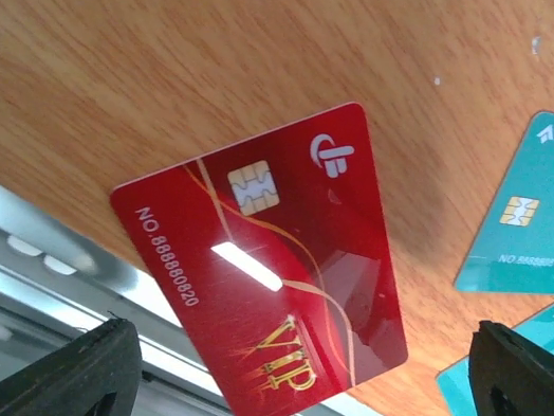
- If you guide a person sharing the camera's view toward the teal card at x=550, y=329 by clock directions, with 12 straight ahead, is it closer to 9 o'clock or 3 o'clock? Return JSON.
- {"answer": "3 o'clock"}
- If the robot collected items in top-down order as shown in the photo, which of the teal card at x=550, y=329 or the red credit card at x=258, y=234 would be collected later? Return JSON.
- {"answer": "the teal card"}
- If one person said the red credit card at x=258, y=234 is left of the teal card at x=550, y=329 and another said the teal card at x=550, y=329 is left of the red credit card at x=258, y=234, which claim would be wrong, the first claim or the second claim? Return JSON.
- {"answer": "the second claim"}
- Would the red credit card at x=258, y=234 need a longer hook than the teal card at x=550, y=329 to pull it in to the camera? Return JSON.
- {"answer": "no"}
